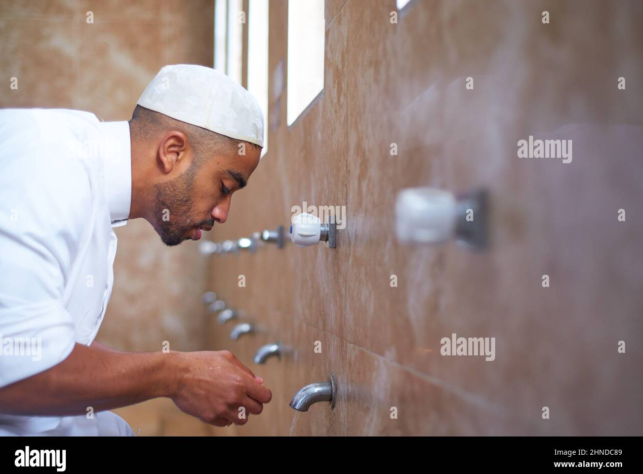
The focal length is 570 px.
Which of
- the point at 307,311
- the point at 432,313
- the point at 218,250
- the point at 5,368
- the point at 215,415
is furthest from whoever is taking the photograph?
the point at 218,250

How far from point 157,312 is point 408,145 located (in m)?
2.68

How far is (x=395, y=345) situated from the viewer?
636mm

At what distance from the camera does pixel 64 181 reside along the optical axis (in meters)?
0.76

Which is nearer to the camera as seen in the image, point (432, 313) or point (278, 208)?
point (432, 313)

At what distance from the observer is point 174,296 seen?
308 centimetres

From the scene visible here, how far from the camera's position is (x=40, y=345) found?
0.66 m

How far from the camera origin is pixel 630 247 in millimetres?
328

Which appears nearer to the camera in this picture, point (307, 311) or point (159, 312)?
point (307, 311)

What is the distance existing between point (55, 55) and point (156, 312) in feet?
4.74

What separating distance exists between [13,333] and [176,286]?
2.48 m

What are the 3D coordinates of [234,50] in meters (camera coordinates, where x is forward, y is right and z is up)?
(2.36, -0.36, 0.78)

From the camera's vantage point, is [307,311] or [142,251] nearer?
[307,311]

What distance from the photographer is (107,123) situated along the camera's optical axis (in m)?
1.00

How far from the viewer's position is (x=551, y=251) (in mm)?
376

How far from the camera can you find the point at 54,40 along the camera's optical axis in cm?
295

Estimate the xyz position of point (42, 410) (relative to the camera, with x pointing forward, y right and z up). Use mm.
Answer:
(699, -345, -215)

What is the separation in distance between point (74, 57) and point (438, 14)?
2.91m

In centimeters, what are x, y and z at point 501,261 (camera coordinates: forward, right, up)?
(43, 14, -2)

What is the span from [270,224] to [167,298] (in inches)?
68.0

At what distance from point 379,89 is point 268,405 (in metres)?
1.06

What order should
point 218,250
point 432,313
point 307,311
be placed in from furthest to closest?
1. point 218,250
2. point 307,311
3. point 432,313

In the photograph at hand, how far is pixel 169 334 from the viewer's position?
307 cm
